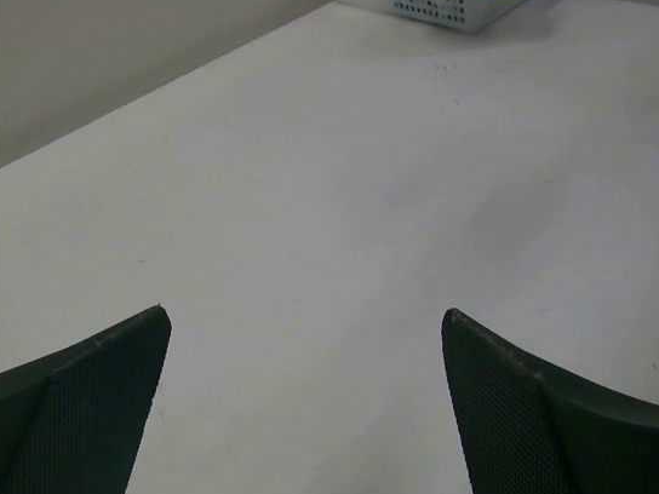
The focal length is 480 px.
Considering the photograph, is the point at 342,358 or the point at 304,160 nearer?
the point at 342,358

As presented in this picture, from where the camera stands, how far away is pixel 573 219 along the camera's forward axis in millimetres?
400

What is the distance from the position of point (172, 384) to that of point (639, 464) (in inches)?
12.35

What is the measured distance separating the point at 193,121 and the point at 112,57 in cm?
15.6

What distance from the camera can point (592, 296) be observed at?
0.345 m

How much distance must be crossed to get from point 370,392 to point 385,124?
1.059 feet

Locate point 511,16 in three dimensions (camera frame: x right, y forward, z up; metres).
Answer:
(0.262, 0.693, 0.332)

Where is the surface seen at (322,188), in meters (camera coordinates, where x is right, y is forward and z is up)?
(-0.007, 0.462, 0.057)

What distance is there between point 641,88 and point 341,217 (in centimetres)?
37.8

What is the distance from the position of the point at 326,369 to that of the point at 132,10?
1.789ft

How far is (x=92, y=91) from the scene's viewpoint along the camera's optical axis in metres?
0.620

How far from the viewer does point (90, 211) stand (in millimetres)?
475

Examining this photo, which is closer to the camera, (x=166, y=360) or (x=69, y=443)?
(x=69, y=443)

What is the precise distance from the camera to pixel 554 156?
1.514 feet

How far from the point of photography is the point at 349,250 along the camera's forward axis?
0.401 m

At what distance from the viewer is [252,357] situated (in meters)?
0.335

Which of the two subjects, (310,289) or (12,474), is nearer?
(12,474)

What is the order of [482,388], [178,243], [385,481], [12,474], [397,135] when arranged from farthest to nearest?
[397,135], [178,243], [385,481], [482,388], [12,474]

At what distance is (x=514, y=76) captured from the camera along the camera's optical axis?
0.574 m

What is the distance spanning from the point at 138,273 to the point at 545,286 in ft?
1.088

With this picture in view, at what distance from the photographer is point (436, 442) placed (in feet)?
0.923

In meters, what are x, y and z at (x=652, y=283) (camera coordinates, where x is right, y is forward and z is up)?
(0.238, 0.348, -0.027)

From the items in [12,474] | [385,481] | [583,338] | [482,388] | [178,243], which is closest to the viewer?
[12,474]
